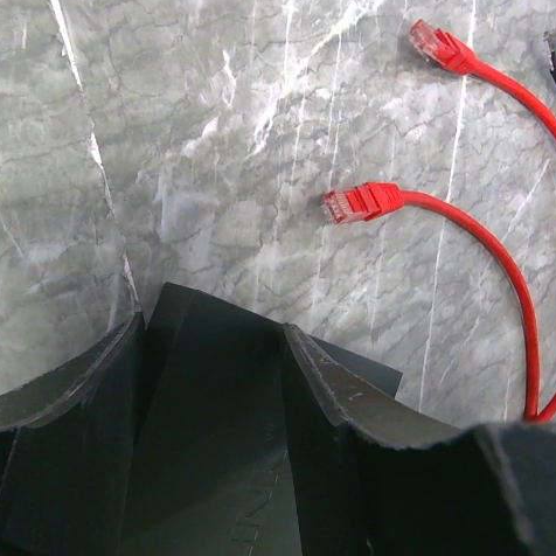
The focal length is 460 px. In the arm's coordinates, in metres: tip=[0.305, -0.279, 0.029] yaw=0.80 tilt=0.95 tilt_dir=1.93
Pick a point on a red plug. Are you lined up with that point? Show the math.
Red plug: pixel (437, 44)
Going straight down, the gripper lands at: (216, 332)
Gap right in the image ≈ 0.111 m
Gap up in the image ≈ 0.121 m
Image right, in the arm's axes = (cos(yaw), sin(yaw)) = (cos(0.80), sin(0.80)) = (0.697, 0.717)
Image up, in the arm's axes = (-sin(yaw), cos(yaw)) = (-0.717, 0.697)
Move = gap right × image right + gap up × image up = 0.111 × (0.697, 0.717) + 0.121 × (-0.717, 0.697) = (-0.009, 0.164) m
Goal = tip + move = (0.305, -0.279) + (-0.009, 0.164) = (0.296, -0.115) m
Distance to move = √((-0.009)² + 0.164²) = 0.164 m
Lined up (within 0.02 m)? 0.164 ≥ 0.02, so no
